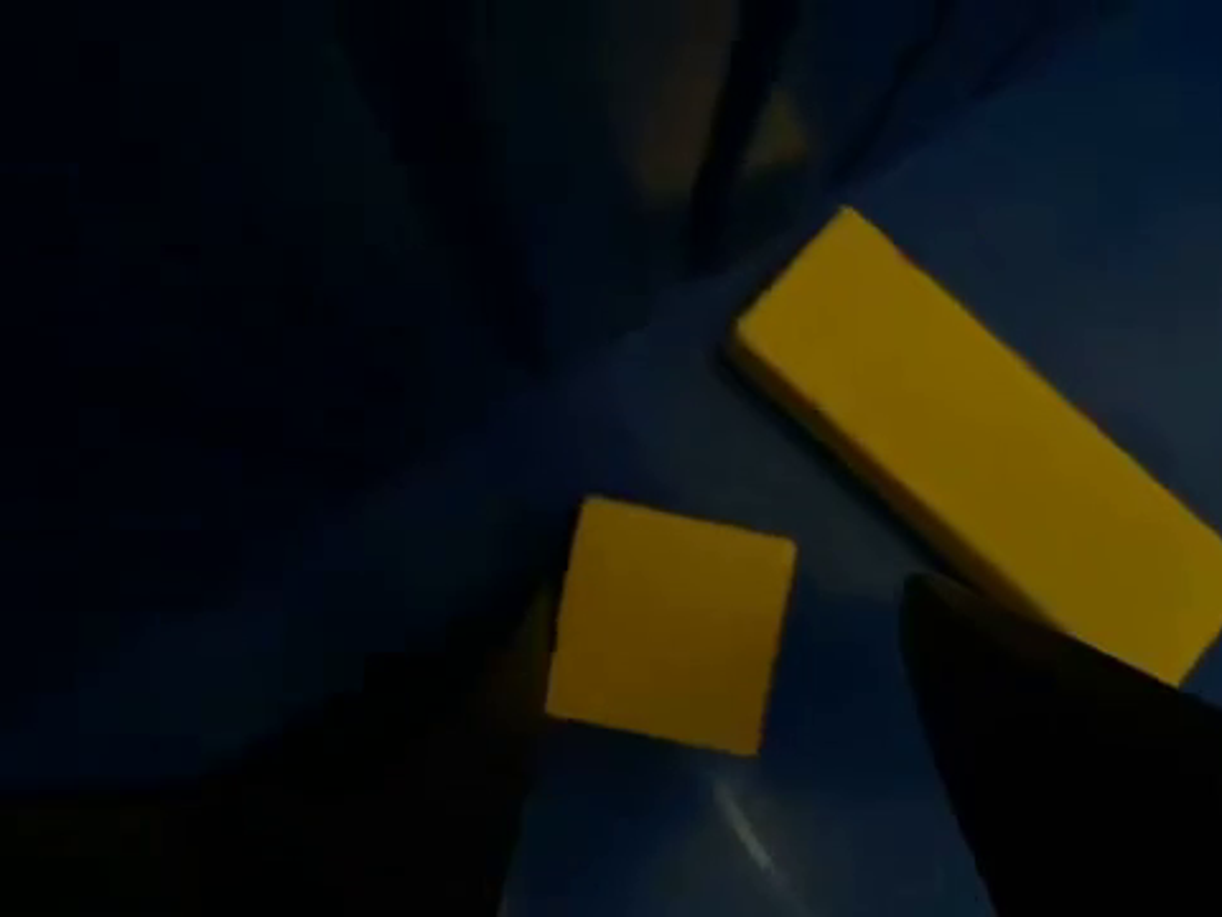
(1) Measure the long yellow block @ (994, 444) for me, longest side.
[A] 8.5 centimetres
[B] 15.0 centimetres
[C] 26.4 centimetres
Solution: A
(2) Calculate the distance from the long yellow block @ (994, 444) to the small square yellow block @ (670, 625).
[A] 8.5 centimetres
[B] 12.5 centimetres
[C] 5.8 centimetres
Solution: C
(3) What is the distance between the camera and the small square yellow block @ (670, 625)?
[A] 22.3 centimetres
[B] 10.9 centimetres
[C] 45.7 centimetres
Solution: B
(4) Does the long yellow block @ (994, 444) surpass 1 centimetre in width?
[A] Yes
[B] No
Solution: A
